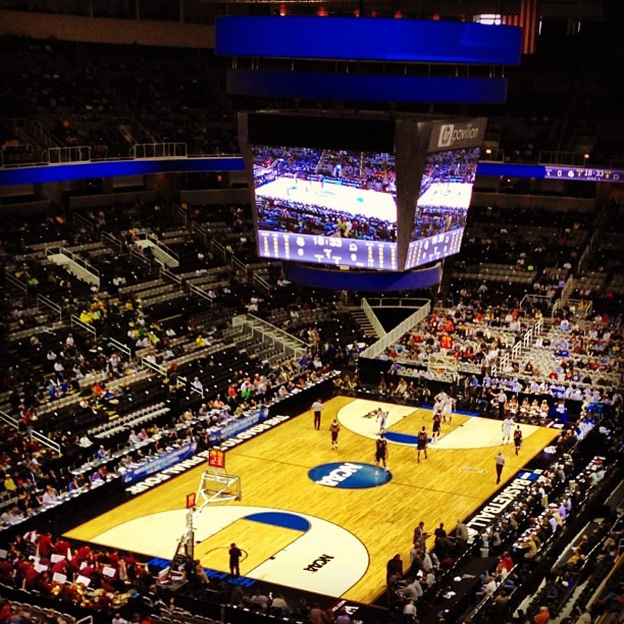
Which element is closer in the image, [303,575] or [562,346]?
[303,575]

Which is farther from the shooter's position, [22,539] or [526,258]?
[526,258]

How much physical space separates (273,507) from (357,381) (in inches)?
506

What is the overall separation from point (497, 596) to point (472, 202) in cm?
3351

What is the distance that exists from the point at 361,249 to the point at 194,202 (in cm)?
2379

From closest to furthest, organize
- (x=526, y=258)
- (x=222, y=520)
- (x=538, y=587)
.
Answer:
1. (x=538, y=587)
2. (x=222, y=520)
3. (x=526, y=258)

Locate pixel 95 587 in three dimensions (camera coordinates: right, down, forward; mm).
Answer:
(-4467, 5703, 24750)

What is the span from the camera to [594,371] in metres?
41.5

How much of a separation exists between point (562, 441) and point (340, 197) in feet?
33.7

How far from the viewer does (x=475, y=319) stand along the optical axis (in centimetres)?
4662

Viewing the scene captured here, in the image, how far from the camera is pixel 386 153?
2922 centimetres

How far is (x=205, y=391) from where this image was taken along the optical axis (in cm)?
3841

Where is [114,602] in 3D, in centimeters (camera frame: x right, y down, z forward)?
(-393, 580, 2388)

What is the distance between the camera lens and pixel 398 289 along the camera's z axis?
33000 mm

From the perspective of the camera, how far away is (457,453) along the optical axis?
3553 centimetres

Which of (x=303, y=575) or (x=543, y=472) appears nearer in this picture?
(x=303, y=575)

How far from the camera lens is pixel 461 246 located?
2080 inches

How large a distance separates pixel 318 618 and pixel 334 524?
21.6 feet

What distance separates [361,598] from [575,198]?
3256 cm

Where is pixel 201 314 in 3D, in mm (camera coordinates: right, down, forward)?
(-4002, 83, 43500)

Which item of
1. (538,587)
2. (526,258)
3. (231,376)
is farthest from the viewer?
(526,258)

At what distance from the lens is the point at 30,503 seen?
29000mm

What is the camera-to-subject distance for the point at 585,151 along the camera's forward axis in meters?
53.2
